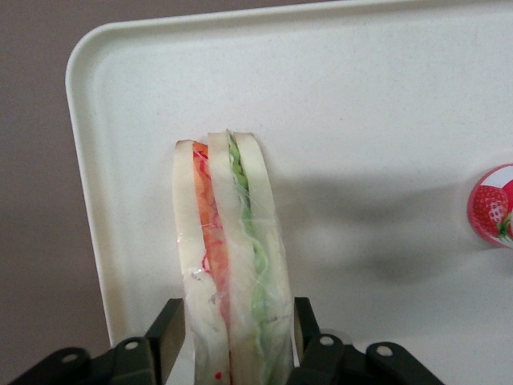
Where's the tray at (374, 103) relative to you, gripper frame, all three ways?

It needs 7.8 cm to the right, 10.2 cm up and 2.8 cm forward.

